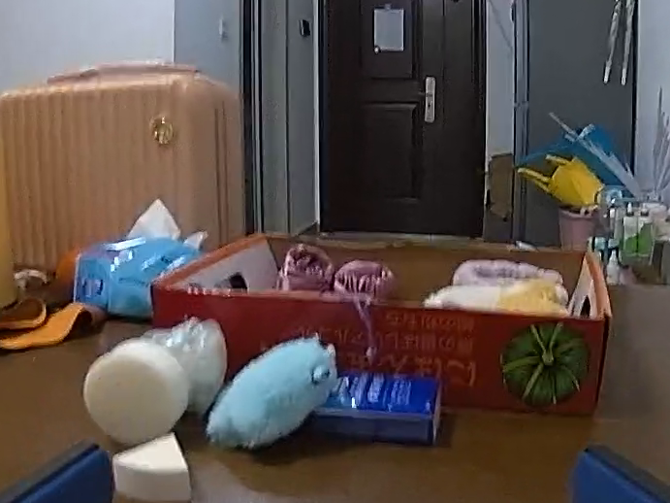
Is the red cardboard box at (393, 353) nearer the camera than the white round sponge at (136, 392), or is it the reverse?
The white round sponge

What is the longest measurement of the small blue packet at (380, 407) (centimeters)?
~6.8 cm

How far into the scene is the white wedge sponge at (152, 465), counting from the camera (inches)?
~13.9 in

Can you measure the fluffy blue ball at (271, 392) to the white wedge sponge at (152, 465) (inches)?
~3.2 in

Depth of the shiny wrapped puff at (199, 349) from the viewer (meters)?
~0.444 m

